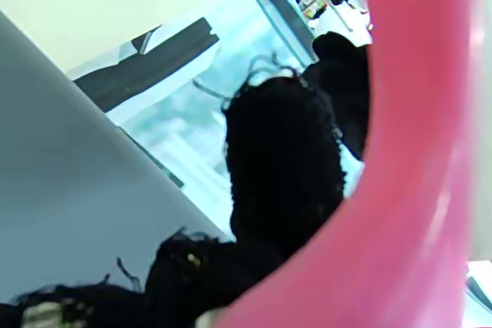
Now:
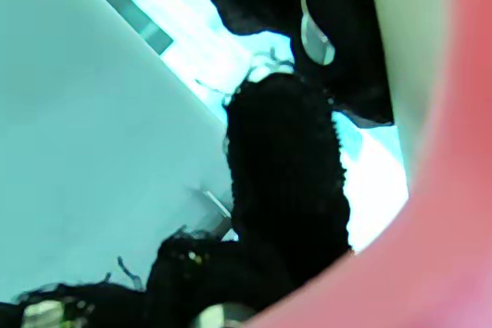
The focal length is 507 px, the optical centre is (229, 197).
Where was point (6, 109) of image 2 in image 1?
[67, 256]
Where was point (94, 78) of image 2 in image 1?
[143, 226]
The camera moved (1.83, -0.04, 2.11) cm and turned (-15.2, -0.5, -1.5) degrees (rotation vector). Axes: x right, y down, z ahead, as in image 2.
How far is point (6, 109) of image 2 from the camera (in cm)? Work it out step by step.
Same point in image 1: (67, 256)
Lens distortion: small
With the camera's turn undone = (67, 256) rotated by (15.2, 0.5, 1.5) degrees = (71, 116)
Disparity in x = 71 - 6 = 65 px
Pixels from centre = 71 - 229 = -158 px
Depth = (focal length * move right - pixels from centre * move ahead) / disparity = (507 * 1.83 - (-158) * 2.11) / 65 = (927.81 - (-333.38)) / 65 = 1261.19 / 65 = 19.4 cm
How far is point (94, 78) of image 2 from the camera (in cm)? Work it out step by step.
Same point in image 1: (143, 226)
Lens distortion: small
With the camera's turn undone = (143, 226) rotated by (15.2, 0.5, 1.5) degrees = (147, 88)
Disparity in x = 147 - 94 = 53 px
Pixels from centre = 147 - 229 = -82 px
Depth = (focal length * move right - pixels from centre * move ahead) / disparity = (507 * 1.83 - (-82) * 2.11) / 53 = (927.81 - (-173.02)) / 53 = 1100.83 / 53 = 20.8 cm
